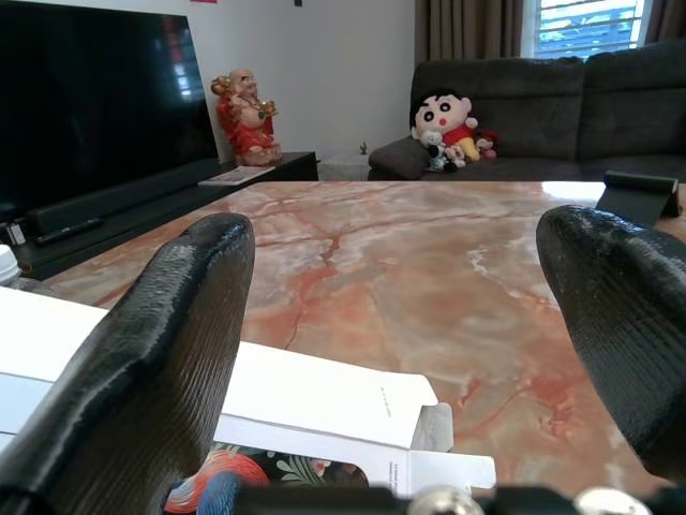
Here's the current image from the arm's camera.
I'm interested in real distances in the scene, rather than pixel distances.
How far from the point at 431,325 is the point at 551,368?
9.7 cm
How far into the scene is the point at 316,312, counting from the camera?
40.3 cm
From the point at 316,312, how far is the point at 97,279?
31.3 cm
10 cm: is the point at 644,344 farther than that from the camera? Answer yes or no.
no
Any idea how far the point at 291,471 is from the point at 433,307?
23.3 cm
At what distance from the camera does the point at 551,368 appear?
29.1 cm
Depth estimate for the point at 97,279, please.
53.9 cm
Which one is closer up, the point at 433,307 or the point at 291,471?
the point at 291,471
